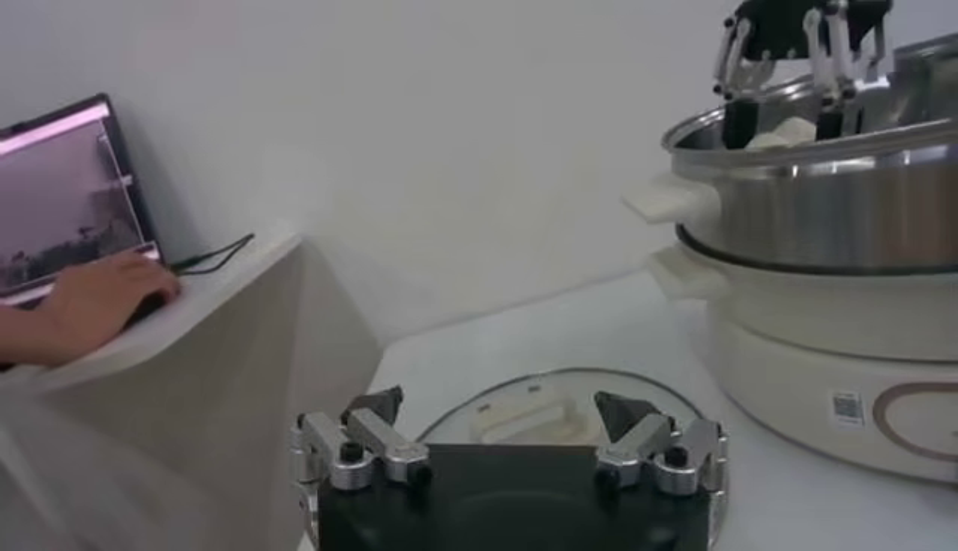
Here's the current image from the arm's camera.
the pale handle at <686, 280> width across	34 millimetres
